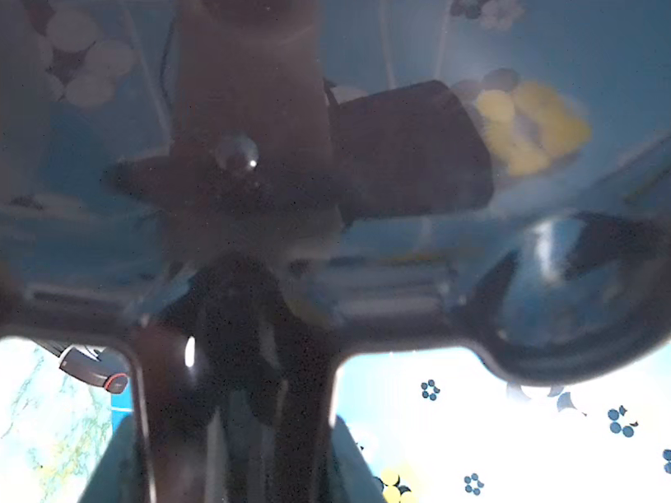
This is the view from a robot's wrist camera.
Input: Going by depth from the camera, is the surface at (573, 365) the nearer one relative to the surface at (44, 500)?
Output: Yes
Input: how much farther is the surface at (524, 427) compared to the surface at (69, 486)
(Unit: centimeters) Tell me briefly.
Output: 25.2 cm more distance.
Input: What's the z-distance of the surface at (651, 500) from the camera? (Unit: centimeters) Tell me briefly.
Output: 107.1 cm from the camera.
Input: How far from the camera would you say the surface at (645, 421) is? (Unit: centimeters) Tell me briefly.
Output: It's 106.8 cm away.
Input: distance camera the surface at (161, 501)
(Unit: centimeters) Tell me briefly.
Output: 7.6 cm, roughly.
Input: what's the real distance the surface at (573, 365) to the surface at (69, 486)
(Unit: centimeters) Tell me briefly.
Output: About 88.4 cm apart.
